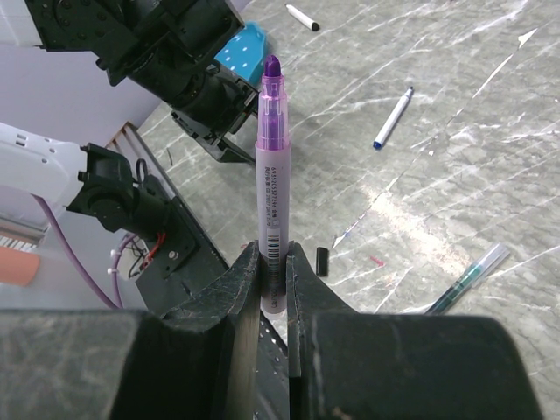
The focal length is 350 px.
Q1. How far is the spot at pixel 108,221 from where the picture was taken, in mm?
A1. 443 millimeters

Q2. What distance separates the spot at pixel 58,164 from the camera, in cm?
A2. 37.1 centimeters

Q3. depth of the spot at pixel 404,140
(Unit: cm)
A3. 38.8 centimeters

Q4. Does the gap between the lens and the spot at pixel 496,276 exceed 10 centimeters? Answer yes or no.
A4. yes

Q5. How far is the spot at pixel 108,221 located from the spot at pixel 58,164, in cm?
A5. 9.8 centimeters

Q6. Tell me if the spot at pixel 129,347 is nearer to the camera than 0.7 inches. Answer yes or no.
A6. no

